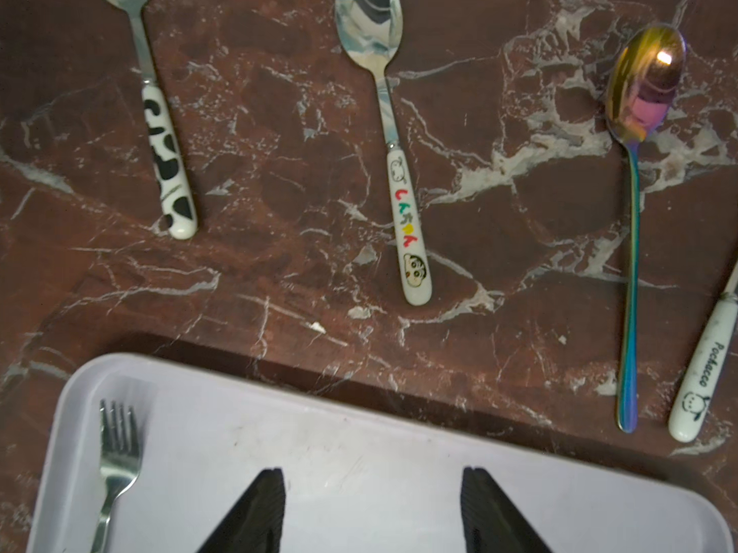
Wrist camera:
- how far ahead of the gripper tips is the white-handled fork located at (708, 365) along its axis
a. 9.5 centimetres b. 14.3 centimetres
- a
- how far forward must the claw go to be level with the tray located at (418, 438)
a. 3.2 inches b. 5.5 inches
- a
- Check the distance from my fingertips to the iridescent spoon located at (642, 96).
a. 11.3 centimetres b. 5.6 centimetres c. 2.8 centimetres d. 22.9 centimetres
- d
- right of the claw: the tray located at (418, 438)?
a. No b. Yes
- b
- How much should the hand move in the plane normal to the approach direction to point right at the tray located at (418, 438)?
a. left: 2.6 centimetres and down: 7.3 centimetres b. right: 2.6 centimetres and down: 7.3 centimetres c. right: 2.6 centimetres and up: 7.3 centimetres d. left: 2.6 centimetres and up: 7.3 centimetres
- b
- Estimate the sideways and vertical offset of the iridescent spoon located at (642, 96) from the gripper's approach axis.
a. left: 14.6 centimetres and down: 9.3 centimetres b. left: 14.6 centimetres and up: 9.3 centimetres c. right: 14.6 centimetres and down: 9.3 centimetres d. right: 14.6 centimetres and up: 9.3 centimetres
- d
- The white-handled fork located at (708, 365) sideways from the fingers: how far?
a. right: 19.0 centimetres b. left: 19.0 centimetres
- a
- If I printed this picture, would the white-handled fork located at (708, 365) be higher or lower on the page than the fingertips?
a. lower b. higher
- b
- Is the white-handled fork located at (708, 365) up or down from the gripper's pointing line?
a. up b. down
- b
